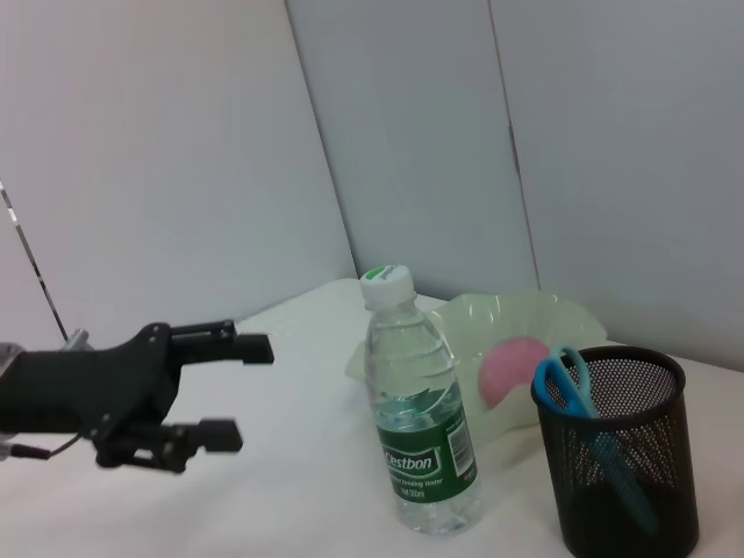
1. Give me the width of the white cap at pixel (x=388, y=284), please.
3.0 centimetres
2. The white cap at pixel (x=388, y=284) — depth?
41.8 centimetres
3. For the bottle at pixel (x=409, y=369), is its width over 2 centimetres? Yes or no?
yes
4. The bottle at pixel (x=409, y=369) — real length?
18.1 centimetres
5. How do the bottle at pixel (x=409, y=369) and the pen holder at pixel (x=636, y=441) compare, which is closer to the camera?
the pen holder
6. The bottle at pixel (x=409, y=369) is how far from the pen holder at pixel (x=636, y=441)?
13.6 centimetres
